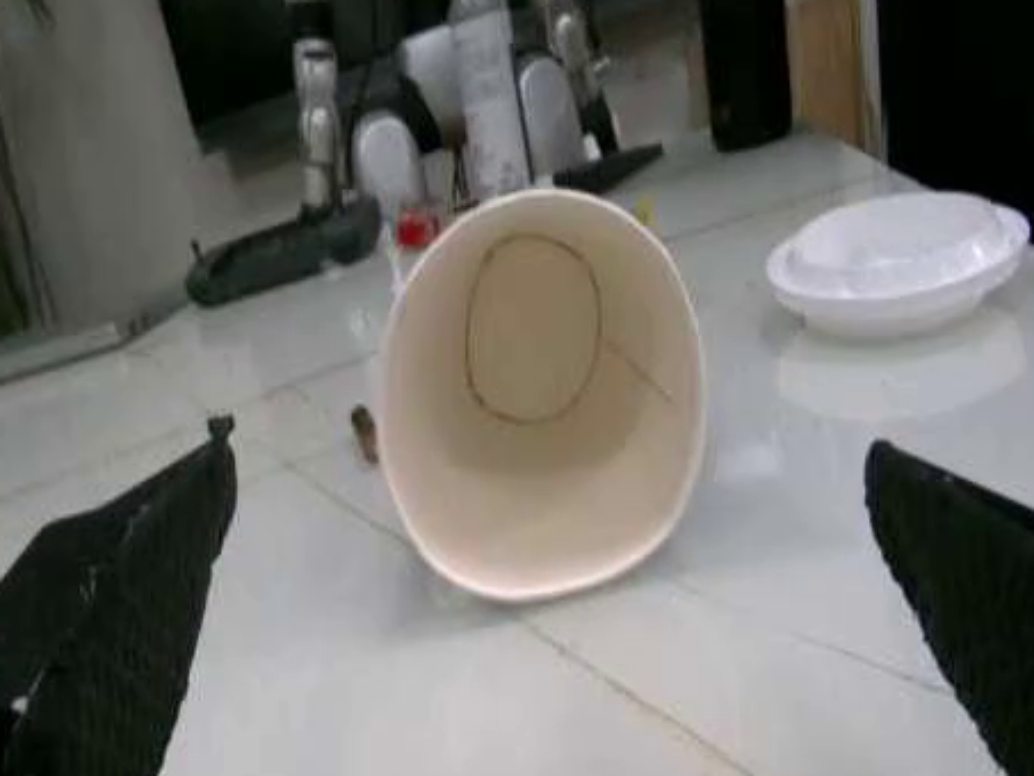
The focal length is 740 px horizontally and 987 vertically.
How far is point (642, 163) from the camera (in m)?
0.73
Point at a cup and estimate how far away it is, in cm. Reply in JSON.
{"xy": [542, 411], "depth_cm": 30.3}
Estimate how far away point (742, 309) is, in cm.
35.3
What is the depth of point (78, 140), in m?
2.67
